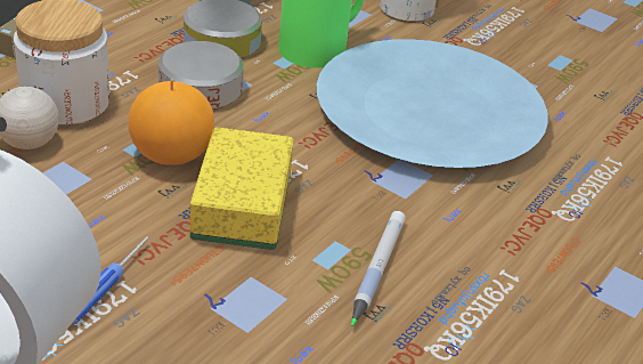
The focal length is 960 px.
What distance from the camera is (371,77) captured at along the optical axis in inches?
40.35

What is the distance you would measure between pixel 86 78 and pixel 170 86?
0.093 meters

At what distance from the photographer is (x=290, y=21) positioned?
3.347ft

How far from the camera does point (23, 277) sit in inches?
14.18

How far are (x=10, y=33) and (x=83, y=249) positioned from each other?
660mm

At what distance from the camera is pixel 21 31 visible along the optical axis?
862 mm

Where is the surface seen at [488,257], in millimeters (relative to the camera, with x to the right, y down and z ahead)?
(142, 64, 823)

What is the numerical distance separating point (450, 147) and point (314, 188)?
153 mm

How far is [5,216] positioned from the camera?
14.37 inches

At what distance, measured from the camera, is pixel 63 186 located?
0.842 meters

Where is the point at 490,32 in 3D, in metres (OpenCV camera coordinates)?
(0.201, -0.177, 1.145)

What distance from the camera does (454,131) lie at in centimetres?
96.3

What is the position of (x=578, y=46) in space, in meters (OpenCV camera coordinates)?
(0.303, -0.160, 1.139)

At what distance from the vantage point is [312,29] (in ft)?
3.324

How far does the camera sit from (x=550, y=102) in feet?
3.389
